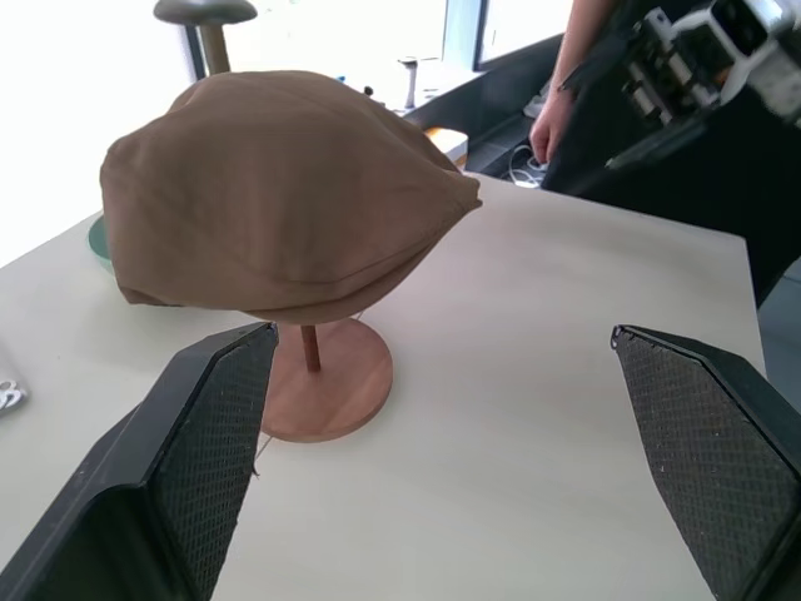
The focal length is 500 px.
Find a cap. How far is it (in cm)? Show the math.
Pixel: (269, 202)
Endpoints: (100, 171), (461, 219)
Size in the image = sqrt((461 - 100)**2 + (219 - 171)**2) = 364 px
Real size ~ 20.0 cm
Depth = focal length * real size / size in the image = 500 * 20.0 / 364 = 27.5 cm
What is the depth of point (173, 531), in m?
0.06
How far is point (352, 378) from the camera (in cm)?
42.6
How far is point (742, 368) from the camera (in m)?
0.07
